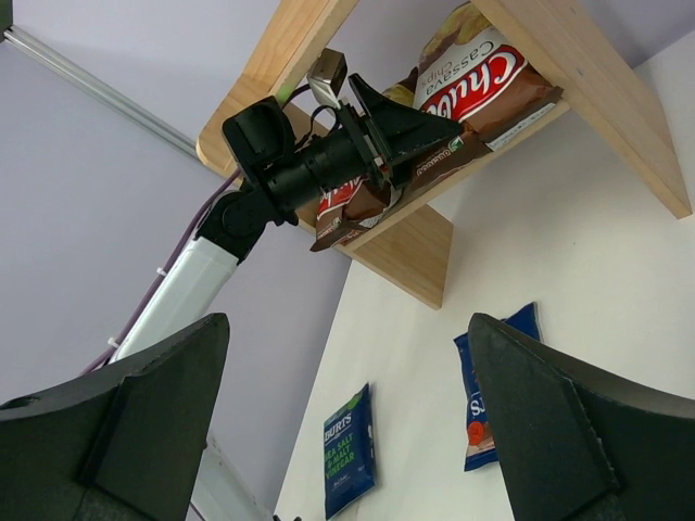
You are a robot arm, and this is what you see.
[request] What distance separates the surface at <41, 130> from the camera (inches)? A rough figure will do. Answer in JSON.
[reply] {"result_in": 35}
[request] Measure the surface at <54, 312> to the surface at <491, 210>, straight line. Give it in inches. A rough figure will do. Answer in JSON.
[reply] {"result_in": 33}
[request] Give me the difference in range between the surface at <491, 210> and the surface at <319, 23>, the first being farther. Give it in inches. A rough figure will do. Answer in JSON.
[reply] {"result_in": 15}
